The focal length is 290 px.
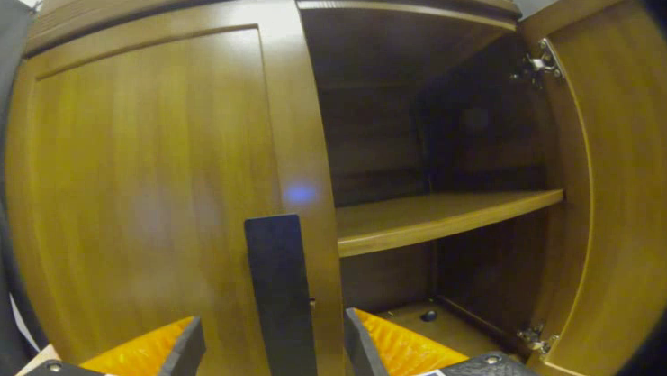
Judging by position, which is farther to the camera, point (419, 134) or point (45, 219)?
point (419, 134)

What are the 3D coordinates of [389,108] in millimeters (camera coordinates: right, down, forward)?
(58, -88, 276)

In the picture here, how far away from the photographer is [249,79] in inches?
3.70

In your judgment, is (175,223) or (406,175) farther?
(406,175)

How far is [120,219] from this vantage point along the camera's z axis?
0.082 m

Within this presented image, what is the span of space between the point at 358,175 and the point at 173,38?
0.701 feet

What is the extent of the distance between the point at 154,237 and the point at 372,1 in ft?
0.488

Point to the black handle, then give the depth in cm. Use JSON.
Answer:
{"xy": [281, 300], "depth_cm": 9.3}

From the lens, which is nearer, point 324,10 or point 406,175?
point 324,10

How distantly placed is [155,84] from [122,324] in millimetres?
111

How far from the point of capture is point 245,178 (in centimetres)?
9.5

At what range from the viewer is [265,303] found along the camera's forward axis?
0.091 metres

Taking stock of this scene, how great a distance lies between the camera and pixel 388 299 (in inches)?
10.84

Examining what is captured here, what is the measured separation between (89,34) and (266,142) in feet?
0.326

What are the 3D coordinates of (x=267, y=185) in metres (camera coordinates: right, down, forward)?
(-0.022, -0.001, 0.097)

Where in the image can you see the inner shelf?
(443,215)

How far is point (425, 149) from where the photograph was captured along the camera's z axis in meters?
0.284

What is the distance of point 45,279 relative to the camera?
0.070 metres

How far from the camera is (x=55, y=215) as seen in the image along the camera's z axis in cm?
7.2
